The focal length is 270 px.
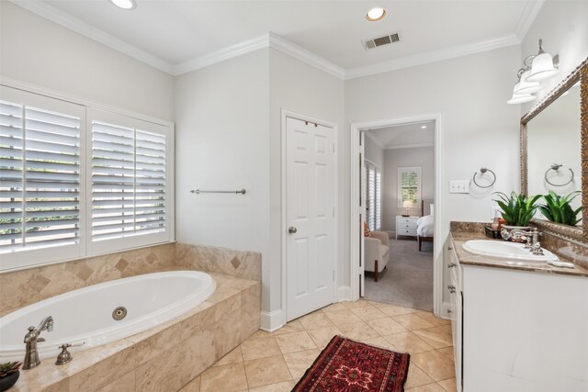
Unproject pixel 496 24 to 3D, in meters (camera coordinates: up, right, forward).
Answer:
(1.41, 1.67, 2.26)

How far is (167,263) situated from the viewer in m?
2.95

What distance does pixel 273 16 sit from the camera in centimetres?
217

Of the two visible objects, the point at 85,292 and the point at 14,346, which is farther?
the point at 85,292

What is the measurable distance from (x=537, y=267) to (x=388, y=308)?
179 centimetres

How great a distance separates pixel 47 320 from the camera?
1.42 m

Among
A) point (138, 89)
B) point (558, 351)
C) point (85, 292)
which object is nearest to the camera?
point (558, 351)

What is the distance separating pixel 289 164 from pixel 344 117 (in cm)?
101

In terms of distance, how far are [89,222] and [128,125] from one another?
94cm

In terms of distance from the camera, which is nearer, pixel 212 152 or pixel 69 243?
pixel 69 243

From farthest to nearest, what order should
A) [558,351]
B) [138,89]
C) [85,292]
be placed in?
[138,89], [85,292], [558,351]

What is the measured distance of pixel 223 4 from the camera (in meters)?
2.03

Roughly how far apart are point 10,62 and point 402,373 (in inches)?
135

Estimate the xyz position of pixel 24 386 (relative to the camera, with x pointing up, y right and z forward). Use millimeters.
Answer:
(-788, -1112, 1133)

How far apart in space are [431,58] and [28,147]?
349 cm

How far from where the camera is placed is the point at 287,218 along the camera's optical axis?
259 cm

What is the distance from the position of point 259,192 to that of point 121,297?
1454mm

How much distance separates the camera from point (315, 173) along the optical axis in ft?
9.31

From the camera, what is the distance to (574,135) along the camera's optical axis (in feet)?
5.05

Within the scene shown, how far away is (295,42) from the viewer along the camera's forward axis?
2551mm

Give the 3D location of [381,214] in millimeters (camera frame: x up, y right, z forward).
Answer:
(-523, 2497, 7816)

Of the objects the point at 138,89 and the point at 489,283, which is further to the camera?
the point at 138,89

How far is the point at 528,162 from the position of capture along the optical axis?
2244mm
